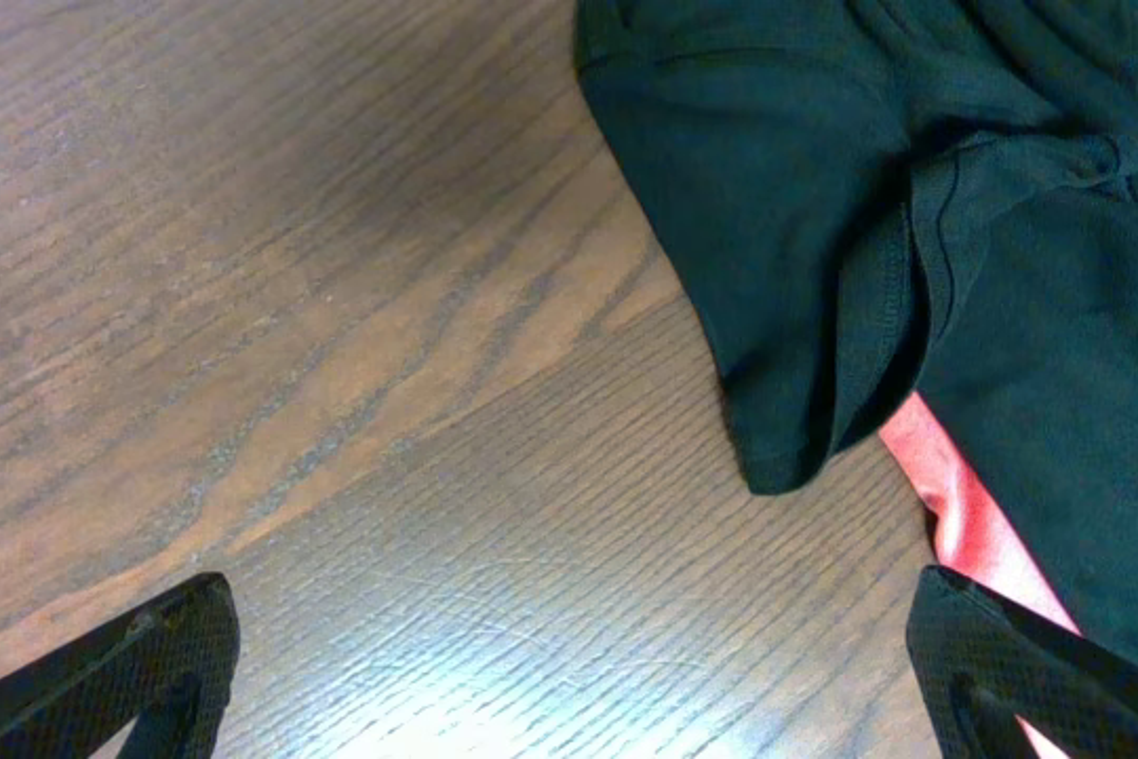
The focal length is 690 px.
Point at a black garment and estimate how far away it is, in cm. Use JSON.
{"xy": [936, 178], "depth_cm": 23.5}
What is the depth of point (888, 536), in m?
0.253
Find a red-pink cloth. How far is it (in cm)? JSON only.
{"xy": [978, 547], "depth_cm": 25.0}
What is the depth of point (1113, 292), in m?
0.262
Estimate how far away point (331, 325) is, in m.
0.240
